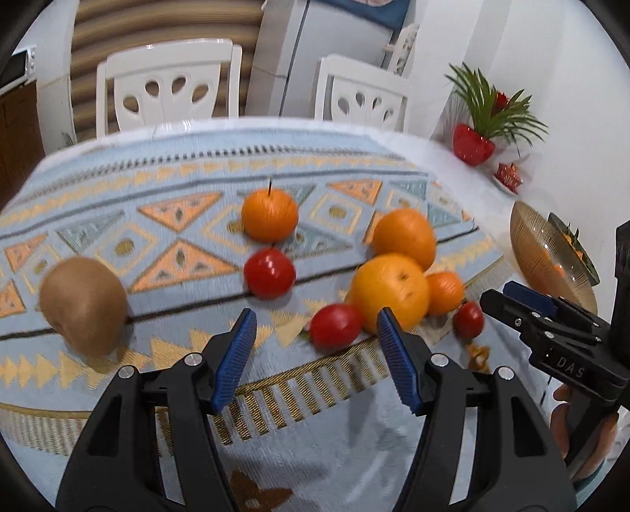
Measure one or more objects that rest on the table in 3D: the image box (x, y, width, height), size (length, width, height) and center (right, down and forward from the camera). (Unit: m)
1. red cherry tomato: [309, 304, 54, 45]; [0.029, 0.022, 0.024]; [0.011, 0.046, 0.144] m
2. red cherry tomato: [243, 248, 53, 52]; [0.028, 0.026, 0.027]; [-0.030, 0.016, 0.154] m
3. orange fruit: [241, 189, 57, 54]; [0.042, 0.028, 0.033]; [-0.036, -0.027, 0.186] m

